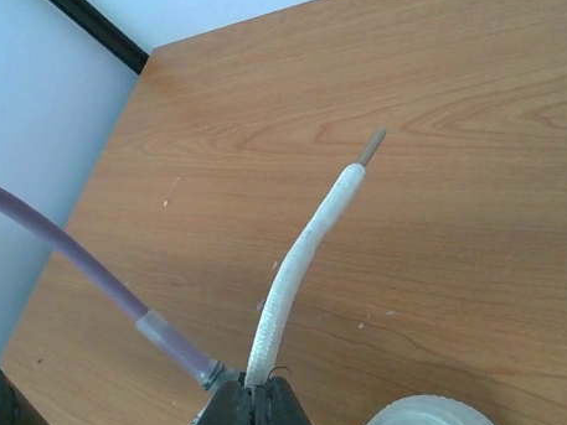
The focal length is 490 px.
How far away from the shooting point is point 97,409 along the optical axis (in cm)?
48.4

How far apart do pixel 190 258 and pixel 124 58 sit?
0.474m

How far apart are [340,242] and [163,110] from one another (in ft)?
1.304

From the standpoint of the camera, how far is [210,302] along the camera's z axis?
46.6 cm

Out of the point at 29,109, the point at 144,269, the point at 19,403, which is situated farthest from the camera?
the point at 29,109

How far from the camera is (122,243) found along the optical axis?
1.970ft

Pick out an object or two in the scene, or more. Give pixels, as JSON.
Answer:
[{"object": "lace", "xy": [303, 255]}]

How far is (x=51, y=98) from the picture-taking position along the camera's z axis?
0.742m

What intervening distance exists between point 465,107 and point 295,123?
0.174 meters

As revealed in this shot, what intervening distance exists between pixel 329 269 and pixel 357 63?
0.224 metres

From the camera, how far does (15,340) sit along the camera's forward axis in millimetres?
641

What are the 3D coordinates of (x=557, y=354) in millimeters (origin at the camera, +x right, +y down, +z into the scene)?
(159, 83, 290)

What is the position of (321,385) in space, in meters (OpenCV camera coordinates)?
(0.028, 0.130, 0.361)

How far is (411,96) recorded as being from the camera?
446mm

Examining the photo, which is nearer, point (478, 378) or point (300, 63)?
point (478, 378)

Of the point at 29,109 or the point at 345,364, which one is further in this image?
the point at 29,109

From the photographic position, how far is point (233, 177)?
1.749ft

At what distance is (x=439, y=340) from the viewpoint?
33.1cm
